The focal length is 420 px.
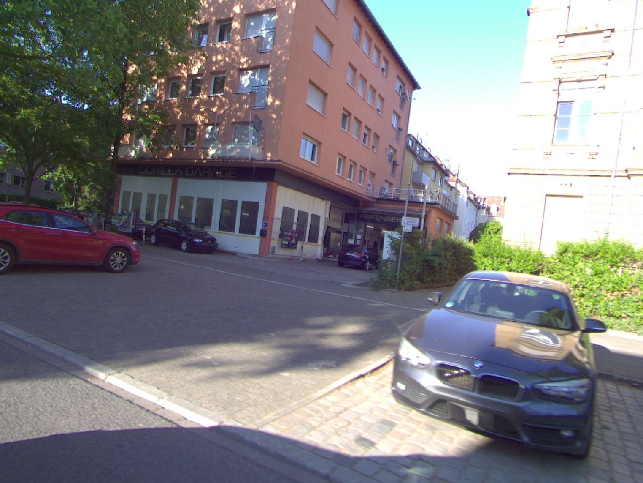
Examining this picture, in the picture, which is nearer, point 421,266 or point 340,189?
point 421,266

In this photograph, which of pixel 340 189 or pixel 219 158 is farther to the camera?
pixel 340 189

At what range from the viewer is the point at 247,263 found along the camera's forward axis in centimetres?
1856

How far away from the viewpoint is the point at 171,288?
990cm

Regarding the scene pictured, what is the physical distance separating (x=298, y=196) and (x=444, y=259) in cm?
911

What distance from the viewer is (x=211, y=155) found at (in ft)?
71.9

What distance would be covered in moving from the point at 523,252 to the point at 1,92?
30408 millimetres

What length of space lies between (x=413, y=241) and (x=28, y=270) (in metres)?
11.4

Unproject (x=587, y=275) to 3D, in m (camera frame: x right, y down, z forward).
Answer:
(7.07, 0.86, 10.91)

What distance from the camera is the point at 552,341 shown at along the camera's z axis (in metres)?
3.81

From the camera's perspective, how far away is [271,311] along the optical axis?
846 centimetres

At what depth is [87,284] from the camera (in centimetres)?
938

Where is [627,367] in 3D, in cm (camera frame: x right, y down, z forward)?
(518, 204, 693)

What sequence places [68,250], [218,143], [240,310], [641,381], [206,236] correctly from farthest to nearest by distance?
[218,143]
[206,236]
[68,250]
[240,310]
[641,381]

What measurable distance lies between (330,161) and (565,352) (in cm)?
2296

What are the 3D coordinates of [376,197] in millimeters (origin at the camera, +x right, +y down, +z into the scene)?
(4031, -3123, 30704)

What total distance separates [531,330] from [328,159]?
72.9 ft

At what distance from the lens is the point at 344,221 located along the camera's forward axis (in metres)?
31.9

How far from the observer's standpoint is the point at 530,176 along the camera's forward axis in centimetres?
1495

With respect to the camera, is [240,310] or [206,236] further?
[206,236]

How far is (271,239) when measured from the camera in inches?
840

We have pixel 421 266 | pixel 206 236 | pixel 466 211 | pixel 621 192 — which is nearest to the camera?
pixel 621 192

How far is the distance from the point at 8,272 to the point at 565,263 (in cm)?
1376
